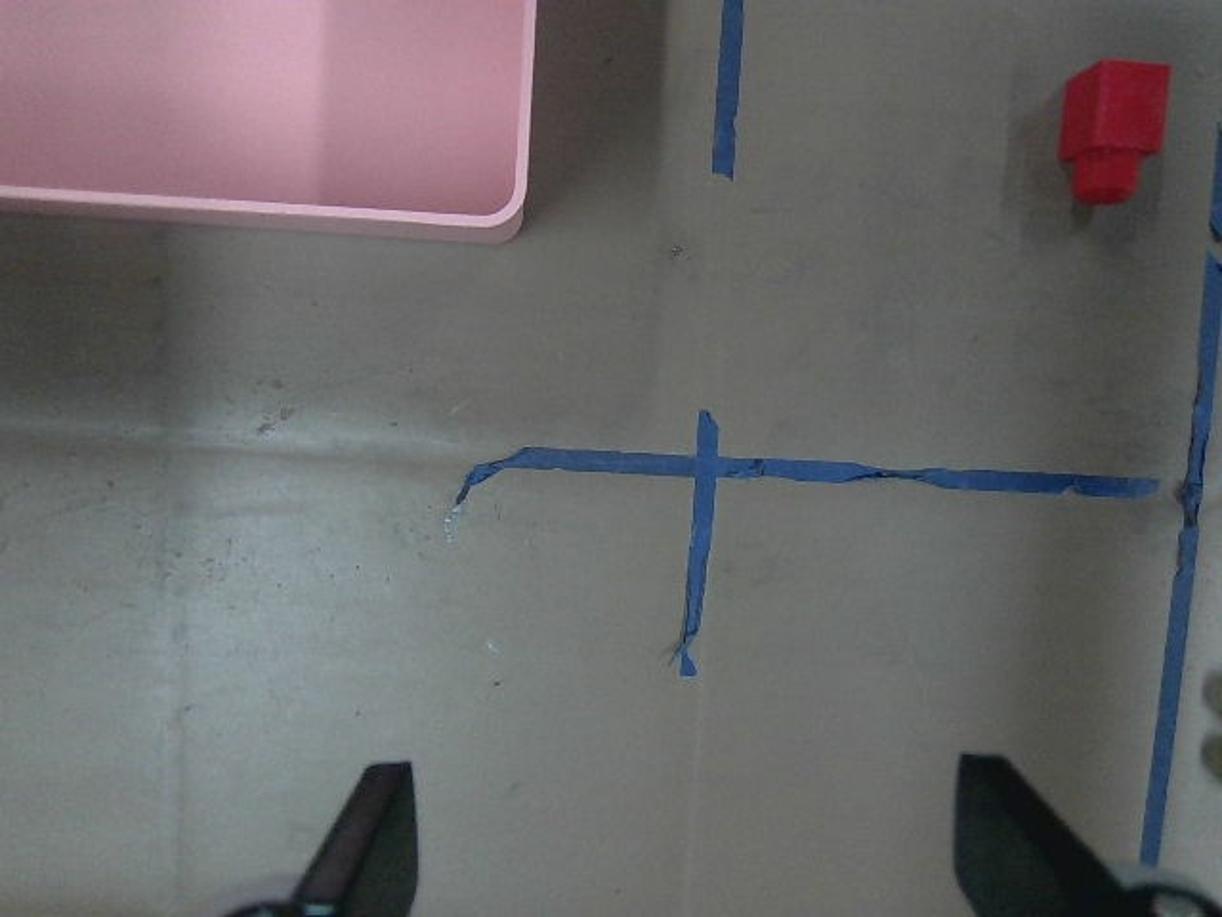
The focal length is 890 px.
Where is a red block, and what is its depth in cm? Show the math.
Location: (1114, 125)
Endpoints: (1105, 203), (1120, 63)
Span in the image = sqrt((1120 - 1105)^2 + (203 - 63)^2) = 141 px
Physical span ≈ 5.9 cm
Depth = focal length * physical span / span in the image = 890 * 5.9 / 141 = 37.2 cm
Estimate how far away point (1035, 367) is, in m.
0.422
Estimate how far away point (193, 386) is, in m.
0.410
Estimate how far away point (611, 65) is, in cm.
40.2
